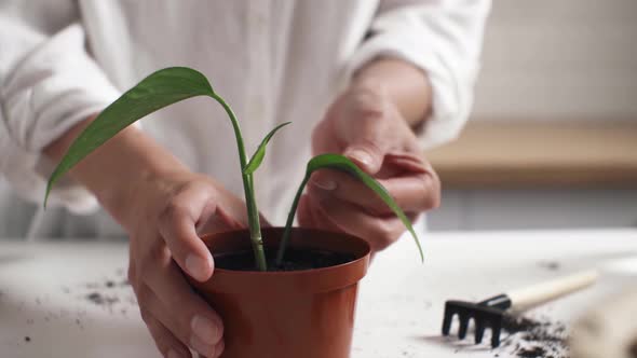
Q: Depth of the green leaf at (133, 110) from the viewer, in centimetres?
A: about 60.6 cm
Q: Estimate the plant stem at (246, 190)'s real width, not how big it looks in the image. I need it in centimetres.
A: about 0.6 cm
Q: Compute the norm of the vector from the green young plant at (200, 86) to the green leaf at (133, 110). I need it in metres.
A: about 0.041 m
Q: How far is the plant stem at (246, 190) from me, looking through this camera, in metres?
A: about 0.659 m
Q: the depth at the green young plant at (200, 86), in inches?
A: about 24.0 in
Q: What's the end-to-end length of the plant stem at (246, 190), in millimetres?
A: about 116 mm
